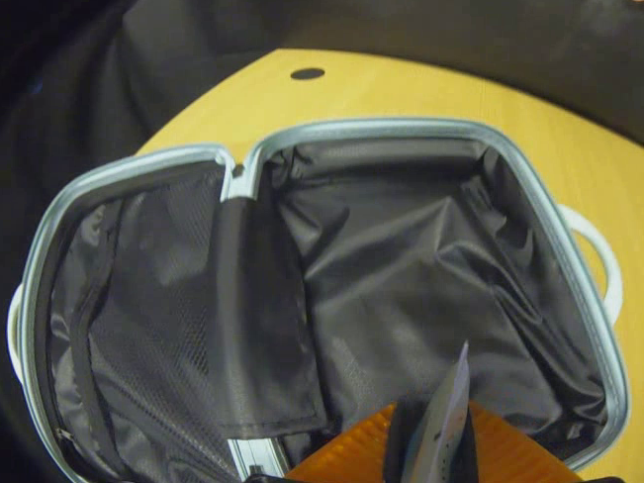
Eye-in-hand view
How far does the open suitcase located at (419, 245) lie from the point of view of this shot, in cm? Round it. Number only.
22
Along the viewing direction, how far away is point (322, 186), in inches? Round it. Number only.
10
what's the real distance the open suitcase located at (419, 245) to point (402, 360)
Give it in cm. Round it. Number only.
9
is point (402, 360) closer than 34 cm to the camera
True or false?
true
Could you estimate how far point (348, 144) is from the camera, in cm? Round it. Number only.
23
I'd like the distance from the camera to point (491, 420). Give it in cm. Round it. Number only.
9
